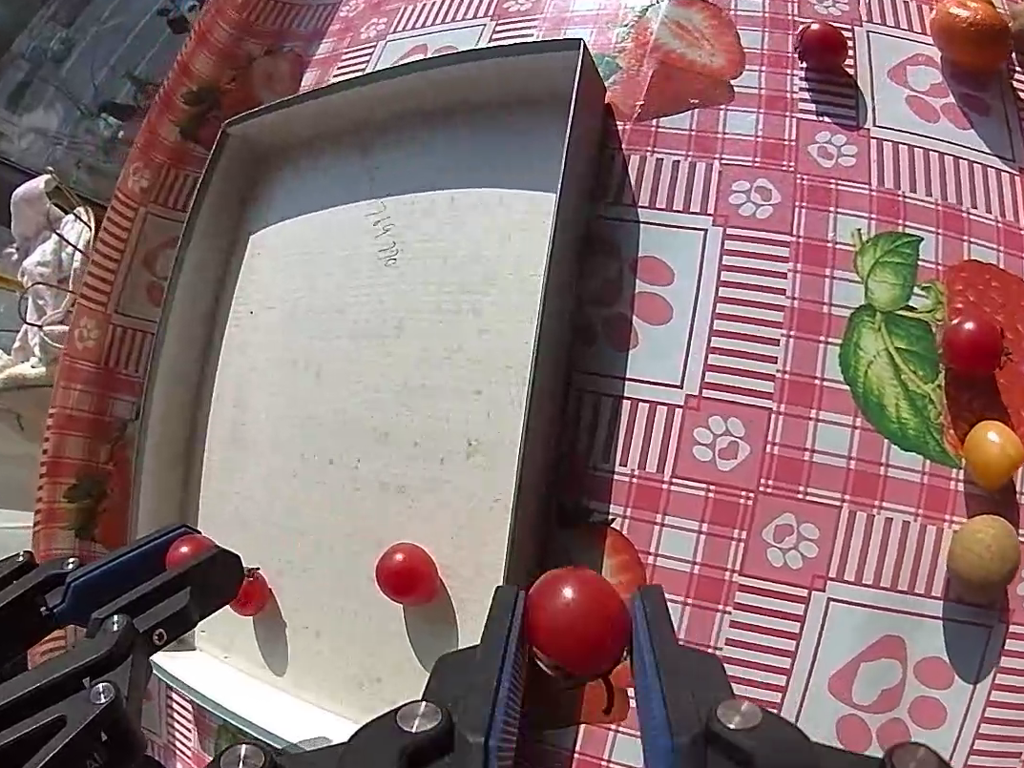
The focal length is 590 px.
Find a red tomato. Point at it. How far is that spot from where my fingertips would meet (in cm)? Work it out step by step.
Where the fingertips would meet: at (579, 620), depth ≈ 12.9 cm
Red tomato: at (406, 570), depth ≈ 19.9 cm
Forward = object depth - fingertip depth = 19.9 - 12.9 = 7.0 cm
Right of the fingertips ≈ -6.1 cm
Down from the fingertips ≈ 0.3 cm
Distance = √(forward² + right² + down²) = √(7.0² + (-6.1)² + 0.3²) = 9.3 cm
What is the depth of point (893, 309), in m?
0.180
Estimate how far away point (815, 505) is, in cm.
18.3
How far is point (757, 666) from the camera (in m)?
0.184
